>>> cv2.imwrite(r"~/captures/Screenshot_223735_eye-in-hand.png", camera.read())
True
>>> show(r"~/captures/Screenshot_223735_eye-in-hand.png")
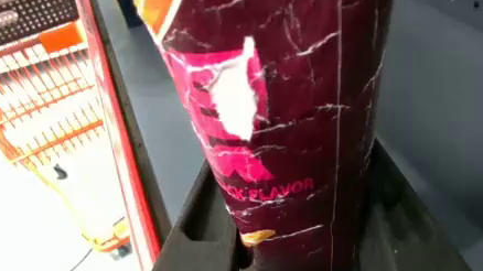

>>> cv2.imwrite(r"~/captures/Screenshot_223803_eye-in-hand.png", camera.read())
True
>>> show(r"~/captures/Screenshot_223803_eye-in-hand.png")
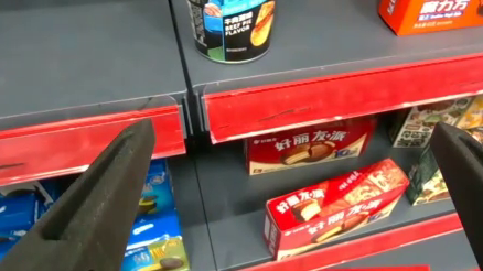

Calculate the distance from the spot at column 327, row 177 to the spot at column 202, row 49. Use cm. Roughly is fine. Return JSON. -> {"estimate_cm": 50}
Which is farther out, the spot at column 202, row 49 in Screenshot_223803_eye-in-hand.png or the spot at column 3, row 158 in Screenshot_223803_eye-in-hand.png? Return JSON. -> {"estimate": "spot at column 202, row 49 in Screenshot_223803_eye-in-hand.png"}
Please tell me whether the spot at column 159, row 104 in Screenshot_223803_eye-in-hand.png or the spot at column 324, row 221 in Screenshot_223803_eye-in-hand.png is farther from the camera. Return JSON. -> {"estimate": "spot at column 324, row 221 in Screenshot_223803_eye-in-hand.png"}
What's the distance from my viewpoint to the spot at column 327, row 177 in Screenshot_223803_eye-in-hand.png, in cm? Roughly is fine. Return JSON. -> {"estimate_cm": 74}
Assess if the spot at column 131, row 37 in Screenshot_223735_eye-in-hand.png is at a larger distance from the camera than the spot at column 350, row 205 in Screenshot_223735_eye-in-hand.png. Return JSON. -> {"estimate": true}
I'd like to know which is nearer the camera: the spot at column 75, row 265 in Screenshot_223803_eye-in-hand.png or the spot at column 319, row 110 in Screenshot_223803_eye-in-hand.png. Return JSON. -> {"estimate": "spot at column 75, row 265 in Screenshot_223803_eye-in-hand.png"}
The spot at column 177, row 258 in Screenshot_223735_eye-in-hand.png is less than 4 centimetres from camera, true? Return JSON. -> {"estimate": false}
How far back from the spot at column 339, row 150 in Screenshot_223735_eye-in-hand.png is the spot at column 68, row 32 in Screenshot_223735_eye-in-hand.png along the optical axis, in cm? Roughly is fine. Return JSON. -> {"estimate_cm": 67}
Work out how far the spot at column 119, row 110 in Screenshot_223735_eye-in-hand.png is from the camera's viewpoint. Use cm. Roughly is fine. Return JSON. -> {"estimate_cm": 32}
